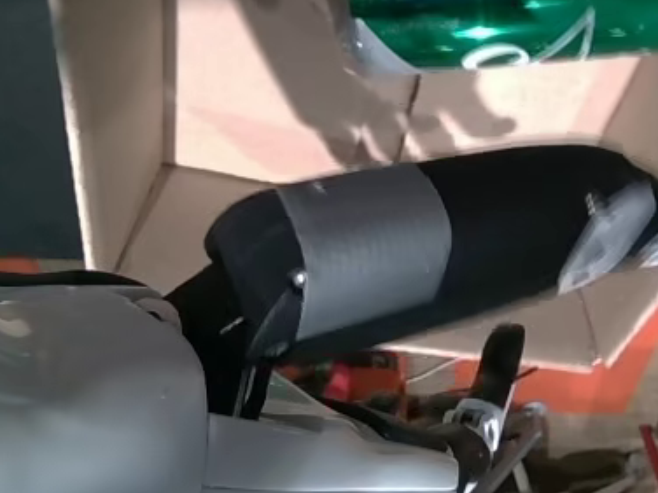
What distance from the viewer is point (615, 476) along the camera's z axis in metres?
2.045

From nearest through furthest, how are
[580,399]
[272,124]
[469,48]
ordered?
[469,48], [272,124], [580,399]

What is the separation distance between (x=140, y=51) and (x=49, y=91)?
0.269ft

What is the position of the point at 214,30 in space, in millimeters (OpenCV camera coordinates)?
(-49, -92, 292)

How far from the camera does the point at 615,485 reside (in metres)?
2.014

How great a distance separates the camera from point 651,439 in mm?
1870

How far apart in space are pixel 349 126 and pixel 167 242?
100mm

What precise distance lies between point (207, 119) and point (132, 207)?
5.4 centimetres

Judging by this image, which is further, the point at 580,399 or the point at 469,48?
the point at 580,399

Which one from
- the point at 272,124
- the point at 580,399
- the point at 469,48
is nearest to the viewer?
the point at 469,48

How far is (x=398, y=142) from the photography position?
0.332 meters

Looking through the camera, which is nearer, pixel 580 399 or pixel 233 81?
pixel 233 81

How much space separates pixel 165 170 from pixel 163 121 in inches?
1.10

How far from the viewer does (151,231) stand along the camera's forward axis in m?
0.324

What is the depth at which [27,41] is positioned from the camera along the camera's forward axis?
12.13 inches

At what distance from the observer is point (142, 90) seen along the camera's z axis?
285 millimetres

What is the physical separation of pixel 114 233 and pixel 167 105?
6.9 centimetres

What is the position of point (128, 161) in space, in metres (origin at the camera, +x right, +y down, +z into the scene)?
(-0.082, -0.035, 0.289)

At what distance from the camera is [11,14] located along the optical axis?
0.979 ft

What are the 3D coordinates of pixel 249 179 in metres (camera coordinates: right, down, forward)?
(-0.041, -0.035, 0.357)

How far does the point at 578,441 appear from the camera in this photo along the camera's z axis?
6.439 ft

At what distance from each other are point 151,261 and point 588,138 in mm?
212
